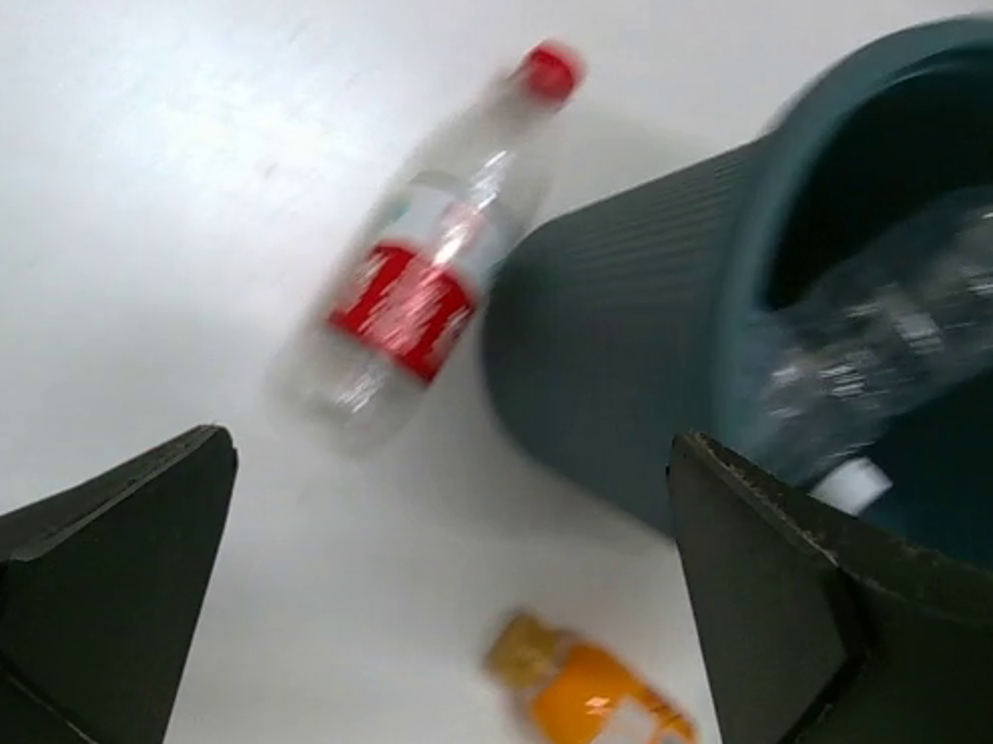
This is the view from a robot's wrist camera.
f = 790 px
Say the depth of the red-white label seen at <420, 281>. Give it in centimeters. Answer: 37.3 centimeters.
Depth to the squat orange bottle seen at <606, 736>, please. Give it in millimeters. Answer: 423 millimeters.
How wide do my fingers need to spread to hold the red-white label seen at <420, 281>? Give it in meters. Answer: 0.058 meters.
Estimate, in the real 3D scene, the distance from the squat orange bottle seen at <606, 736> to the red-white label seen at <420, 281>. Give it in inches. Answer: 10.4 inches.
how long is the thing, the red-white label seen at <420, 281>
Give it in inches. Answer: 3.2 inches.
